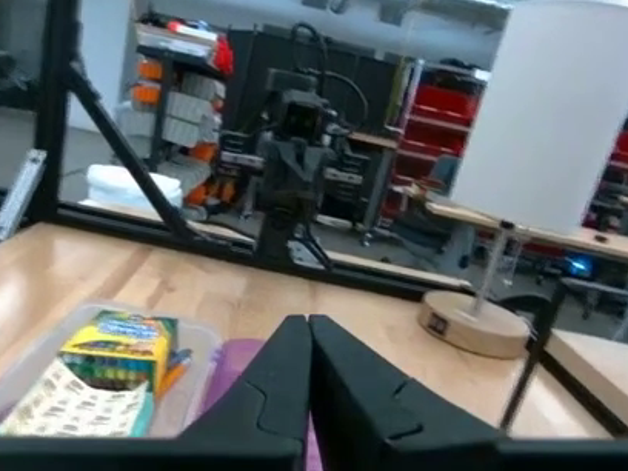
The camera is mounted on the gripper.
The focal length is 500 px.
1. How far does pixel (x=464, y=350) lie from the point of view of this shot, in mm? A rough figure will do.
645 millimetres
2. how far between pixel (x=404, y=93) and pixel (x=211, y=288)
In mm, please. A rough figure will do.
3775 millimetres
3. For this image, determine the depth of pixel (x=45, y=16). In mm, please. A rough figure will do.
655 millimetres
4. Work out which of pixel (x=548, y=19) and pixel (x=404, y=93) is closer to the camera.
pixel (x=548, y=19)
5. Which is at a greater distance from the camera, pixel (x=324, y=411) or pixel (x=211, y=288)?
pixel (x=211, y=288)
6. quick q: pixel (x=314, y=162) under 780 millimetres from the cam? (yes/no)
yes
